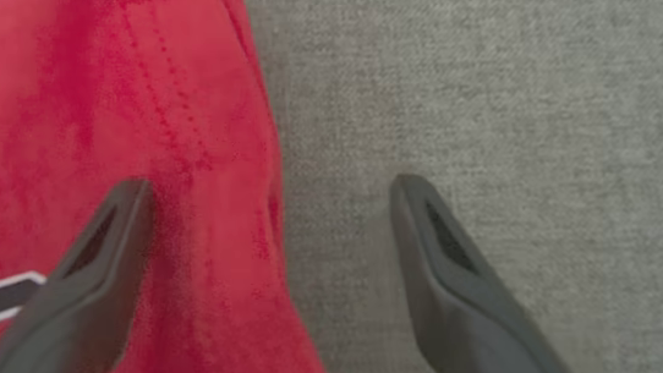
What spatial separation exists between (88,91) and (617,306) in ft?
0.34

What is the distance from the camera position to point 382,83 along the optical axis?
0.11 metres

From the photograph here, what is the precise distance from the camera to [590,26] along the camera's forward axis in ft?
0.37

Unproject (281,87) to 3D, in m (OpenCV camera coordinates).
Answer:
(-0.009, -0.019, 0.110)

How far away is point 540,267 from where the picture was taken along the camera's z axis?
10.5 cm

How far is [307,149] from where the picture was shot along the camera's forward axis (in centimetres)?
10.8

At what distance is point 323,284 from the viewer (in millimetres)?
104

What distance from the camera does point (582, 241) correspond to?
0.11m

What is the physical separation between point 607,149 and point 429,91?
33 mm

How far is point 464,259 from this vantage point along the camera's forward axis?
91mm

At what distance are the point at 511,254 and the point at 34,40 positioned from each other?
0.10 meters

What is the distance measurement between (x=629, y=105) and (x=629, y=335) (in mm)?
41

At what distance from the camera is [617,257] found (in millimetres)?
106

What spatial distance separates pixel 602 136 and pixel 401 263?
0.04 meters

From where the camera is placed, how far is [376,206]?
107 mm

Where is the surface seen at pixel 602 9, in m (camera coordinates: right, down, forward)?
(0.051, -0.033, 0.114)

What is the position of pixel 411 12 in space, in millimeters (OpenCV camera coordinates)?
(15, -33, 113)
